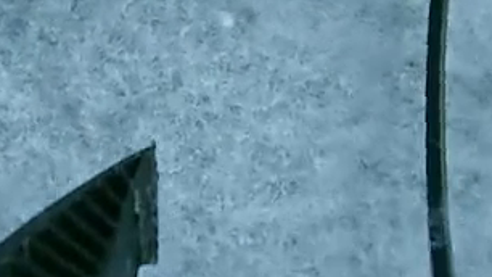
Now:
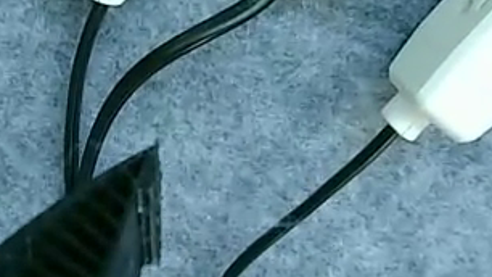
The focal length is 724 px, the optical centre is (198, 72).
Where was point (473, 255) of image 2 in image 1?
[137, 88]
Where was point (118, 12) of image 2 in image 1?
out of view
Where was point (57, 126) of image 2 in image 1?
out of view
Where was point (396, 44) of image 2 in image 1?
out of view
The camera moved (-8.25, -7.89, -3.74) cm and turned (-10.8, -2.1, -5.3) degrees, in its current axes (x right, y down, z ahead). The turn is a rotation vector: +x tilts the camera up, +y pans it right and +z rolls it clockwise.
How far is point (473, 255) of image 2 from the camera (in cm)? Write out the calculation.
In image 1: (137, 88)
Lens distortion: small
With the camera's turn undone = (137, 88) rotated by (10.8, 2.1, 5.3) degrees = (168, -54)
Shift in y = -54 - 255 = -309 px
Pixels from centre = -54 - 72 = -126 px
Depth = (focal length × move down - pixels from centre × move ahead) / shift = (724 × (-7.89) - (-126) × (-3.74)) / (-309) = (-5712.36 - 471.24) / (-309) = -6183.6 / (-309) = 20.0 cm
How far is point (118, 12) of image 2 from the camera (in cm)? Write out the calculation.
In image 1: out of view, so can't triangulate
Estimated depth ≈ 18.8 cm
